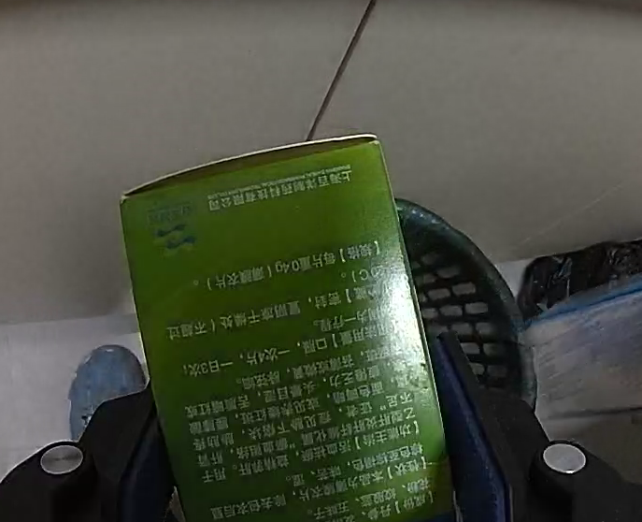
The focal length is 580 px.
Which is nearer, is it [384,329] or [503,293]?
[384,329]

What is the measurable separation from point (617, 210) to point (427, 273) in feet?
1.267

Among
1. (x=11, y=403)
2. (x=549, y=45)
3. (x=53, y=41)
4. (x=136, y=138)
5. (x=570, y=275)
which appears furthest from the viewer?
(x=570, y=275)

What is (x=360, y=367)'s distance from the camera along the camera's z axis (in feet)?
0.305

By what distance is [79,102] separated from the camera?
23.8 centimetres

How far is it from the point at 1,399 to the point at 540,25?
868 mm

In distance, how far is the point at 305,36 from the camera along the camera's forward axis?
22.7 cm

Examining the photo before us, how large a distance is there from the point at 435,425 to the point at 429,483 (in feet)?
0.034

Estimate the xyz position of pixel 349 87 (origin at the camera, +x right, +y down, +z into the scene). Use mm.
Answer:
(15, -86, 276)

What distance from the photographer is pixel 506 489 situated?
7.4cm

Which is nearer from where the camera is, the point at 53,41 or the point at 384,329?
the point at 384,329

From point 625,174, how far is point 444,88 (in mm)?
341

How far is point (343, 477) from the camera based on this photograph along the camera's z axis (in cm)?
9.1

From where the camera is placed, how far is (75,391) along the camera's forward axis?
0.798m

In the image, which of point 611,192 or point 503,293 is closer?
point 503,293

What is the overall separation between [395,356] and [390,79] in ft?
0.689

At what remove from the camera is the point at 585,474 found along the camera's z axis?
0.239ft

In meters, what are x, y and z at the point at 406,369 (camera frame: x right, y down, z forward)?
(0.014, 0.018, 0.094)

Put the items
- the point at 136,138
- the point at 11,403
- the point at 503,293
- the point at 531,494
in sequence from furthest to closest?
the point at 11,403
the point at 503,293
the point at 136,138
the point at 531,494

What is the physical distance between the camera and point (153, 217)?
0.092m

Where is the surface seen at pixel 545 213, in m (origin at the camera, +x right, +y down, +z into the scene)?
(0.261, -0.052, 0.633)

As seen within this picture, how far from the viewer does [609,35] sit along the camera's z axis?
0.253 meters
